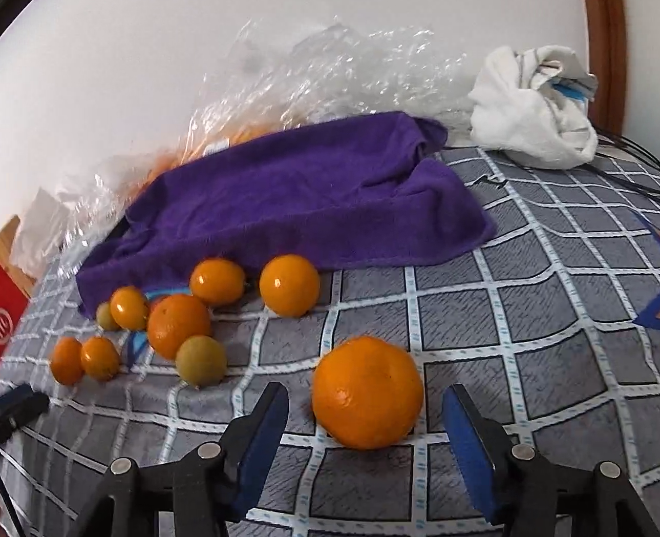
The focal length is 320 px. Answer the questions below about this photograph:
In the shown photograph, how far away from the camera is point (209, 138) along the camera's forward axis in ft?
1.462

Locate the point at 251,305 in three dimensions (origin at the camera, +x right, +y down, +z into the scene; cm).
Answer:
(-5.0, 2.2, 19.3)

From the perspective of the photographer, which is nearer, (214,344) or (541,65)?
(214,344)

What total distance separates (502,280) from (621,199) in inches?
6.89

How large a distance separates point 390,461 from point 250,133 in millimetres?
447

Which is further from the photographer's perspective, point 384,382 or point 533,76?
point 533,76

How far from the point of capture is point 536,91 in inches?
8.14

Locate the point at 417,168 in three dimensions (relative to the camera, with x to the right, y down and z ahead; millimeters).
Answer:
(58, -69, 202)

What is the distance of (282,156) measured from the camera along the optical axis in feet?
1.161

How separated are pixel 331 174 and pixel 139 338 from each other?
0.220m

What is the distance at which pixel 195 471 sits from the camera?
0.060 metres

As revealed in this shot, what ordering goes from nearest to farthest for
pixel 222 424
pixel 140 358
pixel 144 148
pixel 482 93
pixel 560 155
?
pixel 222 424 < pixel 140 358 < pixel 560 155 < pixel 482 93 < pixel 144 148

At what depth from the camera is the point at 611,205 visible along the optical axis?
17.6cm

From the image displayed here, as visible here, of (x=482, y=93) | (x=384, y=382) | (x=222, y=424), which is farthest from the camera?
(x=482, y=93)

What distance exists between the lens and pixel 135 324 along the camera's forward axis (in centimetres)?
19.7

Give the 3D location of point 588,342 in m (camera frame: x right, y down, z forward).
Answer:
(0.112, 0.029, 0.101)

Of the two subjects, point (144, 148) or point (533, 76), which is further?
point (144, 148)

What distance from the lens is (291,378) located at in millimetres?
142

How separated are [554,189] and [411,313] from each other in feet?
0.590

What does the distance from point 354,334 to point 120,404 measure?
0.157 meters

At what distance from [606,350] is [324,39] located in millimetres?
504

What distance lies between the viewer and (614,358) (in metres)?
0.092

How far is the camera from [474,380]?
117 millimetres
